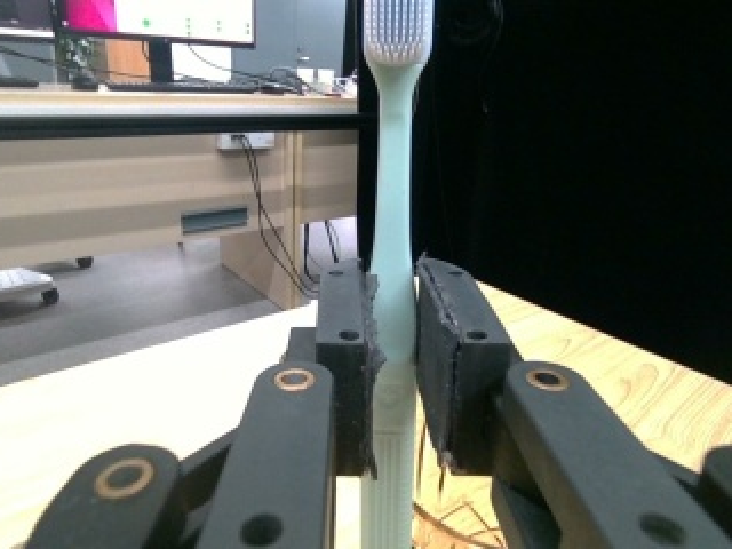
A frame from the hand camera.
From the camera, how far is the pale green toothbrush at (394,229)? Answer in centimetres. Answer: approx. 10.5 cm
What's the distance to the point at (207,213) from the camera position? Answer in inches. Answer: approx. 58.3 in
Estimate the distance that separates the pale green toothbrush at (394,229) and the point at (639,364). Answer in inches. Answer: approx. 15.2 in
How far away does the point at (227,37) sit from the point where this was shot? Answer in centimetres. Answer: approx. 165.1 cm
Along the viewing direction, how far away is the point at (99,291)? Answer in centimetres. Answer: approx. 180.8 cm
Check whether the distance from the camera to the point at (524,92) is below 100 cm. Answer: no
